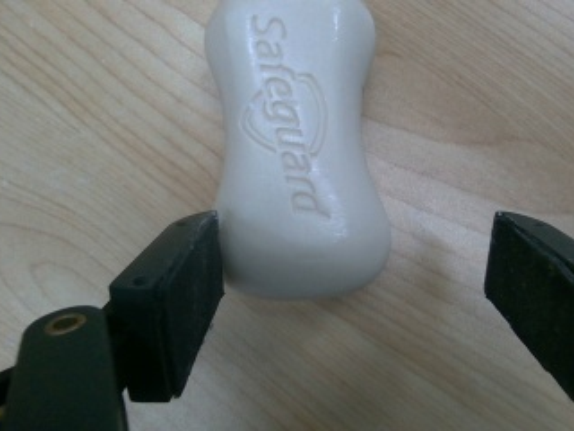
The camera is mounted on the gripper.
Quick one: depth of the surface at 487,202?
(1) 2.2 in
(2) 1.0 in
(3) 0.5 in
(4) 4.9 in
4
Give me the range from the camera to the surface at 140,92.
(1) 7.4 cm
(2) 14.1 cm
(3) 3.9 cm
2
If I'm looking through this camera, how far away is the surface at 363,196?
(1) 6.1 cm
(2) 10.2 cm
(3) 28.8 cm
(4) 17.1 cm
2
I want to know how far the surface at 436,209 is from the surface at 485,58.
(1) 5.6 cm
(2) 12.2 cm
1
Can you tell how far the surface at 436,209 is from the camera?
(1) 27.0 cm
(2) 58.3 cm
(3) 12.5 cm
3
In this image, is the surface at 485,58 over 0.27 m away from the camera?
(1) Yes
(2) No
2
